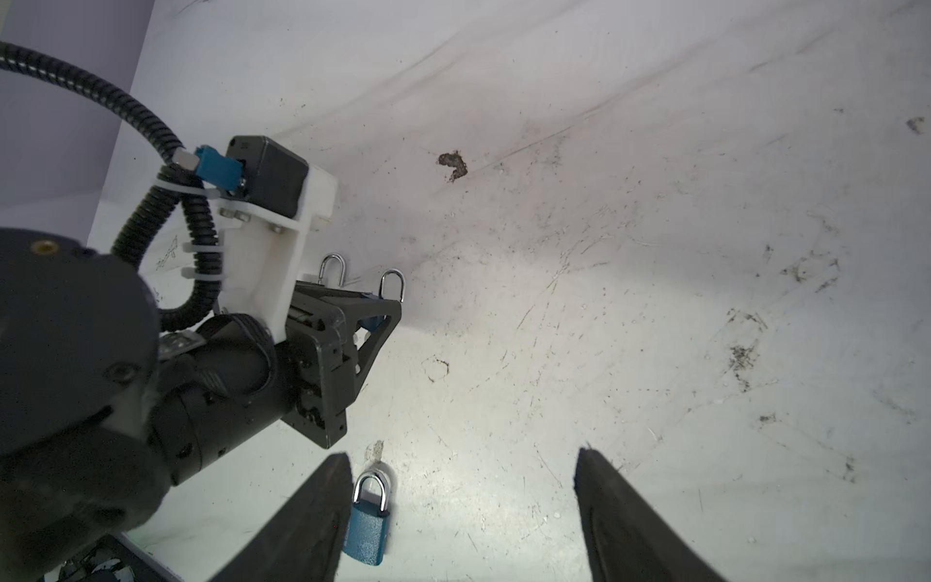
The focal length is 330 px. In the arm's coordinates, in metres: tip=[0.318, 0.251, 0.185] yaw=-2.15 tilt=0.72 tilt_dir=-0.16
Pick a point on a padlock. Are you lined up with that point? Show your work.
Padlock: pixel (366, 532)
Going straight down, the gripper lands at: (530, 390)
Offset right in the image ≈ -0.131 m
Offset up in the image ≈ -0.105 m
Image right, in the arm's axes = (cos(yaw), sin(yaw)) = (cos(-2.15), sin(-2.15)) = (-0.547, -0.837)
Image up, in the arm's axes = (-sin(yaw), cos(yaw)) = (0.837, -0.547)
Move = offset right × image right + offset up × image up = -0.131 × (-0.547, -0.837) + (-0.105) × (0.837, -0.547) = (-0.016, 0.167) m
Target = tip + move = (0.318, 0.251) + (-0.016, 0.167) = (0.302, 0.418) m
Distance to move = √((-0.016)² + 0.167²) = 0.168 m
Lined up (within 0.02 m)? 0.168 ≥ 0.02, so no
